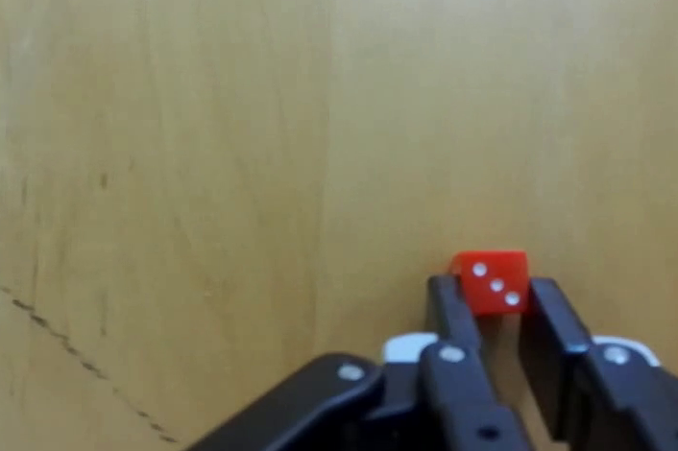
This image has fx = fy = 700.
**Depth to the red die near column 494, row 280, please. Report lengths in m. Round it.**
0.17 m

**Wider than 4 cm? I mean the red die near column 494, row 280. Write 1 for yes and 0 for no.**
0

